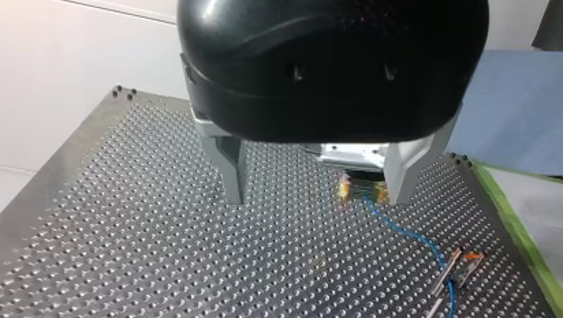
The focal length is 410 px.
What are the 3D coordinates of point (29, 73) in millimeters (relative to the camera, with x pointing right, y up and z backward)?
(-834, 284, -1400)

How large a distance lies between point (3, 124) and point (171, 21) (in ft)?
2.425

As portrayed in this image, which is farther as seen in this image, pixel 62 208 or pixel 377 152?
pixel 62 208

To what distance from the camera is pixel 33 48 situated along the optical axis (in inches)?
53.33

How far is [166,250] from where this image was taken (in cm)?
54.8

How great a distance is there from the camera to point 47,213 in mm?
559

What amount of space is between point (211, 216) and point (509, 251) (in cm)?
50.9

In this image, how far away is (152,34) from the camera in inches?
53.10

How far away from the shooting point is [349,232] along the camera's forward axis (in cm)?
65.9

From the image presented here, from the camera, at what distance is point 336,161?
1.596 ft

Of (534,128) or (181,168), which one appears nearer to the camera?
(181,168)

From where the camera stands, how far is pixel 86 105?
147.1 centimetres

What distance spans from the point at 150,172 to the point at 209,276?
0.769ft

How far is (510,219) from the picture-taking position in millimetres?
798

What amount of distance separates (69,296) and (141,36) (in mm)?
1064

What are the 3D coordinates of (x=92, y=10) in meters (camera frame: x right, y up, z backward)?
(-0.580, 0.456, -1.303)

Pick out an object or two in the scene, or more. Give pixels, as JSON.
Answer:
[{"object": "clip", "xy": [465, 262]}, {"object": "thin post", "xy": [444, 279]}]

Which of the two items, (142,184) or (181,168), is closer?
(142,184)
